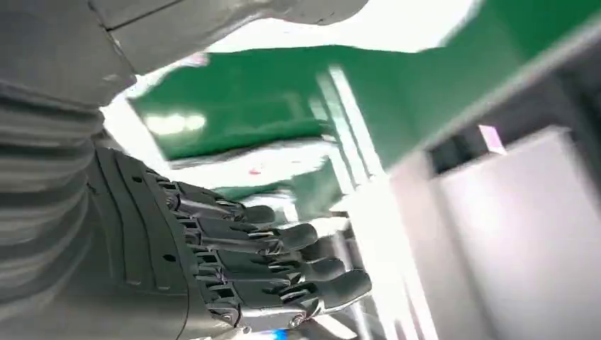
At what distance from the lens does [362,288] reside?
6.74 inches
